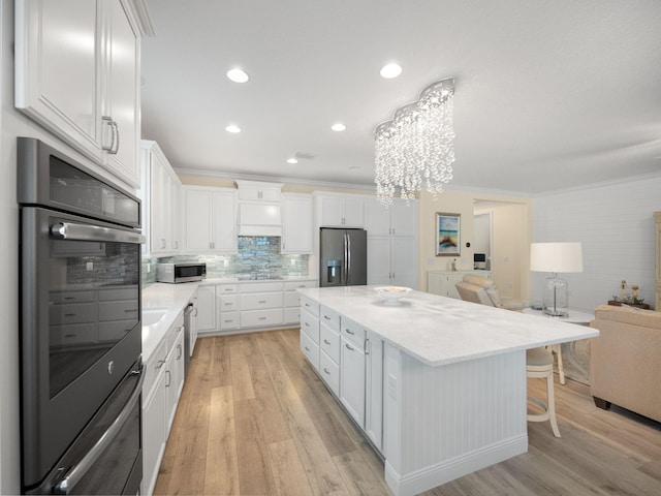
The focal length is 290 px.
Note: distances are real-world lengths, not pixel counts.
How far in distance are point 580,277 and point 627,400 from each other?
460 cm

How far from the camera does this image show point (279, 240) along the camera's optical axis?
5.21 m

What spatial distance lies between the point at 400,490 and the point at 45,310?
5.86ft

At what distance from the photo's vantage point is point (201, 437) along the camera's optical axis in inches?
81.0

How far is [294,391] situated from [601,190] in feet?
21.9

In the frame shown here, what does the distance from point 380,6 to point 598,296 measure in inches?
266

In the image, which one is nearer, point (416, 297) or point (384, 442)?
point (384, 442)

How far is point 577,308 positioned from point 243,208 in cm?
692

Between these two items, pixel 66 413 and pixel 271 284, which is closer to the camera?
pixel 66 413

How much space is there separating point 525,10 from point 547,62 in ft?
2.03

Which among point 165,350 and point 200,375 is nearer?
point 165,350

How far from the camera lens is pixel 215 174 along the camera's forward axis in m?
4.79

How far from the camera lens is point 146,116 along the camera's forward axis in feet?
9.04

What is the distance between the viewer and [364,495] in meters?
1.57

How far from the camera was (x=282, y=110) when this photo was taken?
2.64 metres

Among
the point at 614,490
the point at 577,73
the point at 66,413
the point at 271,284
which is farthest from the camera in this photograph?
the point at 271,284

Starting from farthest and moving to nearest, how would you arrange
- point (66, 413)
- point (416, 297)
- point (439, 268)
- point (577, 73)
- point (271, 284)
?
point (439, 268)
point (271, 284)
point (416, 297)
point (577, 73)
point (66, 413)

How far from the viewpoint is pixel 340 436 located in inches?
81.5

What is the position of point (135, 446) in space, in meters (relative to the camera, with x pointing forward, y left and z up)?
(1.20, 0.81, -0.83)

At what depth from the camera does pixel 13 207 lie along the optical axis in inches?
22.9

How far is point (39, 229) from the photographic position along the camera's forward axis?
61 cm

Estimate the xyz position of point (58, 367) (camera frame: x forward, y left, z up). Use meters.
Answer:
(0.68, 0.64, -0.28)

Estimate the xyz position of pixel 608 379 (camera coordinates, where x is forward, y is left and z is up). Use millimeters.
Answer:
(2361, -2294, -1085)
